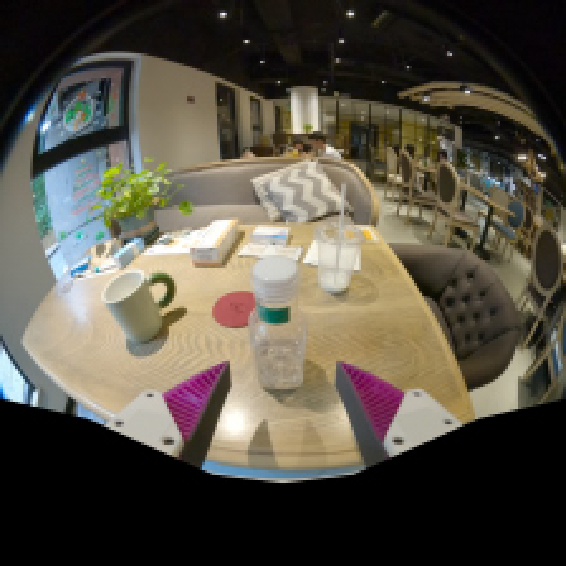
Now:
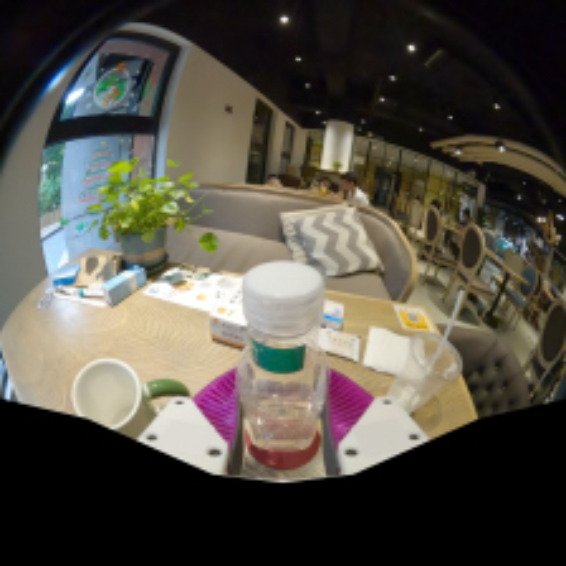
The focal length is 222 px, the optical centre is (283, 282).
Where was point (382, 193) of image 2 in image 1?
[362, 147]
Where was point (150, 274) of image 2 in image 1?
[147, 242]
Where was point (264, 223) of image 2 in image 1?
[239, 191]
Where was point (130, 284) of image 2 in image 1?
[133, 250]
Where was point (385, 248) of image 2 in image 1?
[350, 191]
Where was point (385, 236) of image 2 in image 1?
[348, 180]
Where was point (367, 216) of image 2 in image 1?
[329, 166]
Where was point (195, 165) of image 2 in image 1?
[170, 156]
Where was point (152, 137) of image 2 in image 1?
[125, 142]
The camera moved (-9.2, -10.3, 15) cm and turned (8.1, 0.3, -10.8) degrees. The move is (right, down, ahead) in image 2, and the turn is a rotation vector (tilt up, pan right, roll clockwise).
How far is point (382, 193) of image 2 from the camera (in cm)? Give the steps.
In image 1: (362, 147)
Lens distortion: too large to triangulate
Estimated depth ≈ 512.1 cm
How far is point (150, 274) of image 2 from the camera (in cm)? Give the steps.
In image 1: (147, 242)
Lens distortion: too large to triangulate
Estimated depth ≈ 48.5 cm
